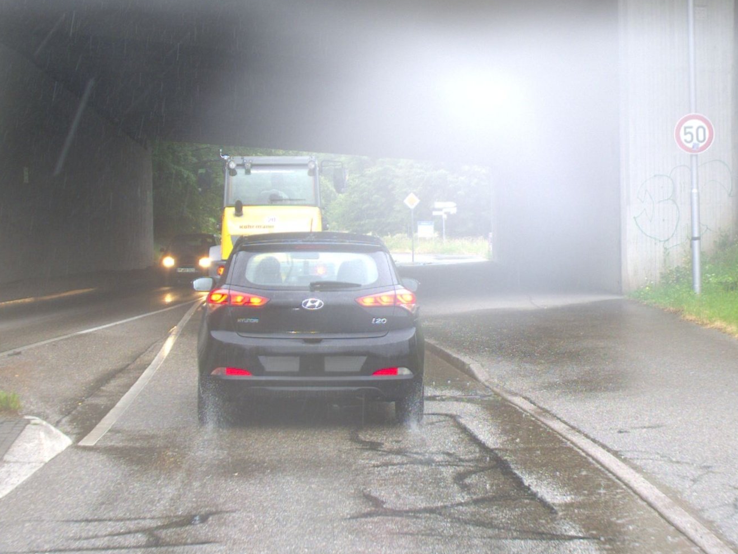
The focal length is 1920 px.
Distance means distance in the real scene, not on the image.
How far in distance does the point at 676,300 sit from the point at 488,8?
48.3 feet

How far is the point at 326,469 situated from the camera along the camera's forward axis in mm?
13809

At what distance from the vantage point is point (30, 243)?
49.4m

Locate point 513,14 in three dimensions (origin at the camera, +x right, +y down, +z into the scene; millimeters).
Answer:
(3261, -5869, 43107)

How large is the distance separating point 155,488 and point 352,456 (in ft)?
8.47

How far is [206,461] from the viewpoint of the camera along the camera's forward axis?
12428 millimetres

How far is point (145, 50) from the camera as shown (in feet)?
180

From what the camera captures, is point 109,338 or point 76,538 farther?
point 109,338

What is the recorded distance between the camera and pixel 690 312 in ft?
90.3

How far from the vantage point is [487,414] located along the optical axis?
50.0 feet

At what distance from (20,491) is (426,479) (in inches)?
146

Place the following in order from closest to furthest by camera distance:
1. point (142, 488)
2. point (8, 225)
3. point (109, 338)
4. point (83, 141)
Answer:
point (142, 488) < point (109, 338) < point (8, 225) < point (83, 141)

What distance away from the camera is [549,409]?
15656 millimetres

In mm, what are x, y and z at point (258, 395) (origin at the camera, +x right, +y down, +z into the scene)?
(-792, 843, 13750)

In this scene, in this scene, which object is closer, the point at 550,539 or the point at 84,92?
the point at 550,539

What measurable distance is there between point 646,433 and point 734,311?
11.6 m

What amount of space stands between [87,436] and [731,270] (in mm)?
19154

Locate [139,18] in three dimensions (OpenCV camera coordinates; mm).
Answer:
(-5566, -6225, 46404)

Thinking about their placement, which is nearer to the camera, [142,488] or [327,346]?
[142,488]

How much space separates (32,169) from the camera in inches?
1963

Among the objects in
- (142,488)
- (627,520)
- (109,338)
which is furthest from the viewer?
(109,338)

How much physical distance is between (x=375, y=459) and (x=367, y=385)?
3.45 ft

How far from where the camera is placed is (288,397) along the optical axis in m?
13.7
